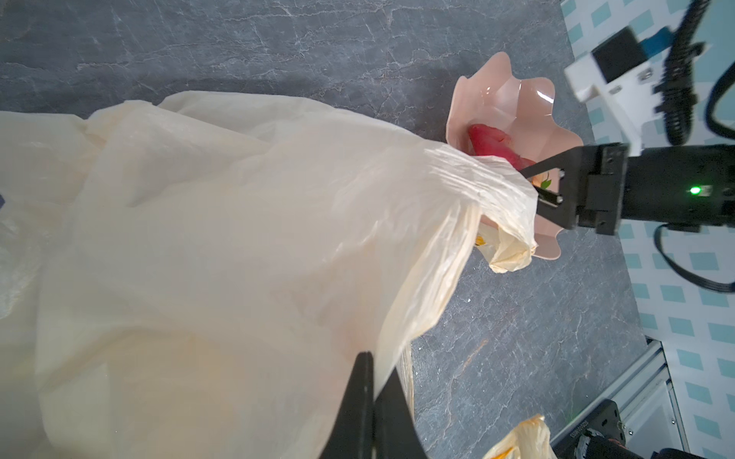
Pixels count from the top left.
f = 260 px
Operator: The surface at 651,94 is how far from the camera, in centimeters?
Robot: around 20.2 cm
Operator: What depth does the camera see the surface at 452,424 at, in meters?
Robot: around 0.311 m
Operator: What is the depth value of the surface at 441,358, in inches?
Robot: around 12.5 in
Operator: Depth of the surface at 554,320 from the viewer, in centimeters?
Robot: around 41.0 cm
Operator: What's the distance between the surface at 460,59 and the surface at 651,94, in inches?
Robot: around 10.2 in
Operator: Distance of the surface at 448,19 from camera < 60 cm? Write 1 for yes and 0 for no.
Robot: 1
